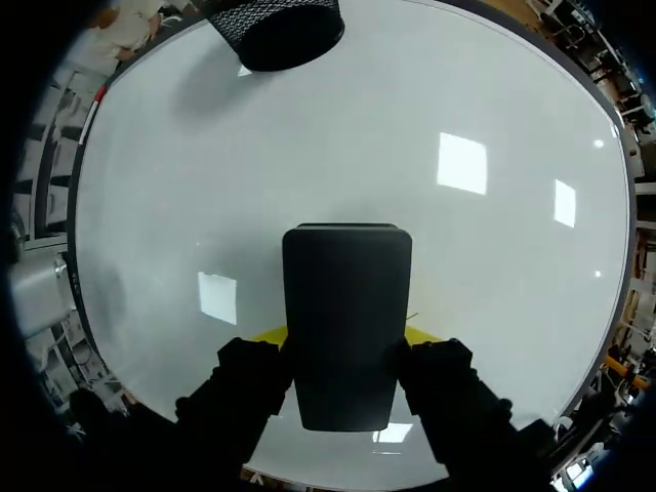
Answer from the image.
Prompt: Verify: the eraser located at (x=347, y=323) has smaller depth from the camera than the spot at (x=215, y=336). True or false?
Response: True

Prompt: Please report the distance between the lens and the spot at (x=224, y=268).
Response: 12.2 cm

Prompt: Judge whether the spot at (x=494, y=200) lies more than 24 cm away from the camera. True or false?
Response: False

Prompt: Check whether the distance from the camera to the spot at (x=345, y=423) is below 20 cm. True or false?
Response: True

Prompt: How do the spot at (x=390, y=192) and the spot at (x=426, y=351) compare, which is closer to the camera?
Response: The spot at (x=426, y=351)

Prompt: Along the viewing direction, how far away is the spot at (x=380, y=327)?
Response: 8.4 cm

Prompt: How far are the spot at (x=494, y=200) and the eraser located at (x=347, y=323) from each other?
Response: 10.8 cm

